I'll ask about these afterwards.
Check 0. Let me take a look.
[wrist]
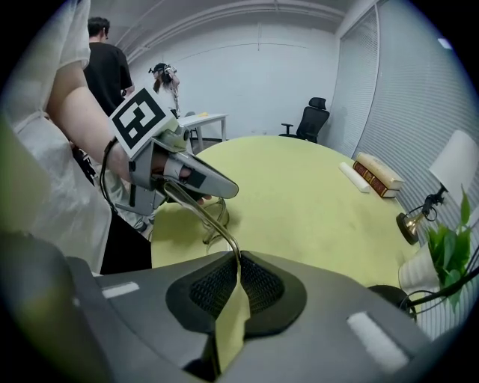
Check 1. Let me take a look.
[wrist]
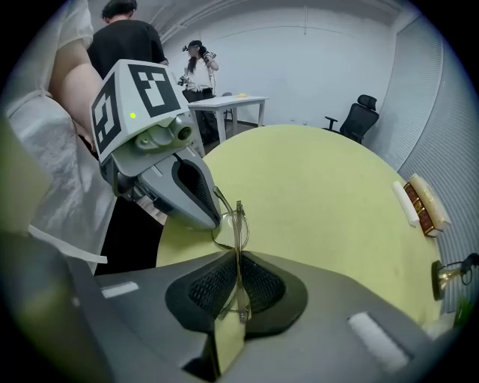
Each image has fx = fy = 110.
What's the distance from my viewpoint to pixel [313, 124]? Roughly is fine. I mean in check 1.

1.74 m

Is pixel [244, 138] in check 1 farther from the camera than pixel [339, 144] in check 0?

no

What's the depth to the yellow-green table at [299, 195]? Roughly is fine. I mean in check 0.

0.27 m

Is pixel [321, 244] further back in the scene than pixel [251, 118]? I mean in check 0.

no

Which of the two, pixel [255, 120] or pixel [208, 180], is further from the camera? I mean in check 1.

pixel [255, 120]

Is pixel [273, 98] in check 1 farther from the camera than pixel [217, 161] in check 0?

yes

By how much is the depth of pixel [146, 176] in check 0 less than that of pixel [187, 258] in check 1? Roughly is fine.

0.03 m

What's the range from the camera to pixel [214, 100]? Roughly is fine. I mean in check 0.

2.11 m

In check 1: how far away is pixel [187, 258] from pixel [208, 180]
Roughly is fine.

0.11 m

